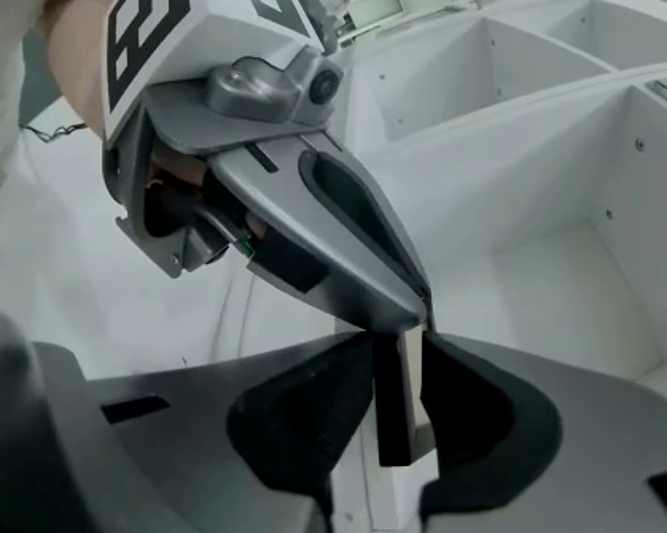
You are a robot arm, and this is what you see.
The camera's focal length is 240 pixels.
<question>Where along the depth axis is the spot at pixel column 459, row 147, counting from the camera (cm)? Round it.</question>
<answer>18</answer>
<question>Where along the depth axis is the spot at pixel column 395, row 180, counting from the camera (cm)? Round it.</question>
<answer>22</answer>
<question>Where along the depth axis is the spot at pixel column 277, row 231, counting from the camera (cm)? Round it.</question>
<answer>11</answer>
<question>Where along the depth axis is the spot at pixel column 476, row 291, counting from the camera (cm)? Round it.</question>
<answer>34</answer>
